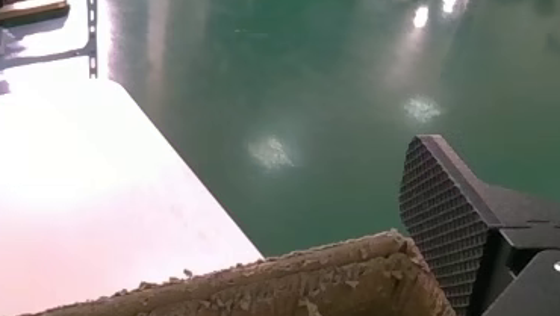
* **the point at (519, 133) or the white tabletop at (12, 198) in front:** white tabletop at (12, 198)
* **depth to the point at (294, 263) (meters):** 0.48
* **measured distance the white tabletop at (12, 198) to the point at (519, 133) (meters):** 2.13
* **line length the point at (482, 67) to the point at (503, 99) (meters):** 0.25
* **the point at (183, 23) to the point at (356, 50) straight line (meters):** 0.77
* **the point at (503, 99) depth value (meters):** 2.80
